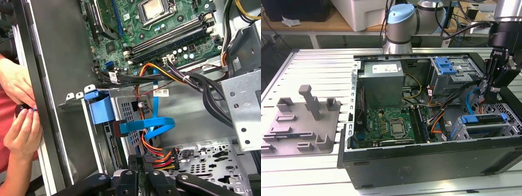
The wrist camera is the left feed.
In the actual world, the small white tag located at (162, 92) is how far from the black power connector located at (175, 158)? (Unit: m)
Approximately 0.118 m.
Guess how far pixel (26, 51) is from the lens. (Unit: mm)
Around 226 mm.
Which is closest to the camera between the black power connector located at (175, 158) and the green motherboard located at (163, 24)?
Going with the black power connector.
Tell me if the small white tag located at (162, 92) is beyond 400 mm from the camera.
Nope.
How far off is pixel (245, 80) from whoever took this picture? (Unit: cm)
Somewhere near 13.0 cm.
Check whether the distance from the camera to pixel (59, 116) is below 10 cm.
Nope.
